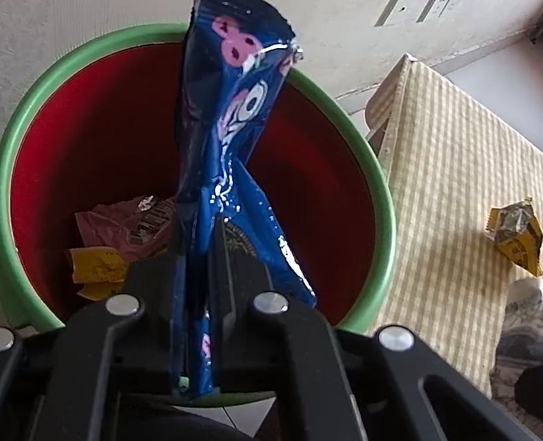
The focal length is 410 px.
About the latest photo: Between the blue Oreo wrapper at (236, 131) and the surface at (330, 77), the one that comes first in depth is the blue Oreo wrapper at (236, 131).
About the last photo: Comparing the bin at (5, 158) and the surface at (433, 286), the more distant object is the surface at (433, 286).
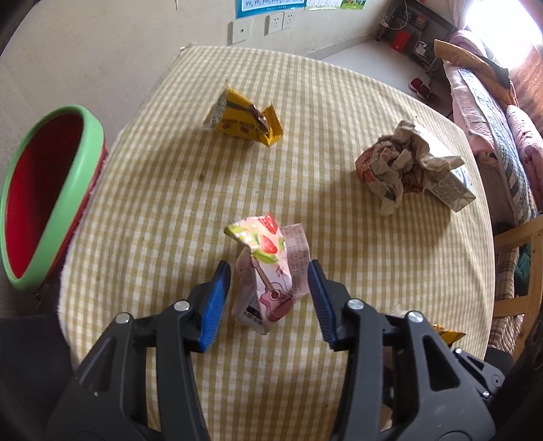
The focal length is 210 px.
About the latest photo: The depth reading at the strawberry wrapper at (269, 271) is 10.8 cm.
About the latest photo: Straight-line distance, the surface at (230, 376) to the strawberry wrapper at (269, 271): 9.4 cm.
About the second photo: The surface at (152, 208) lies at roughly 15.2 cm from the camera.
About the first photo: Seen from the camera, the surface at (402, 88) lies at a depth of 38.0 cm.
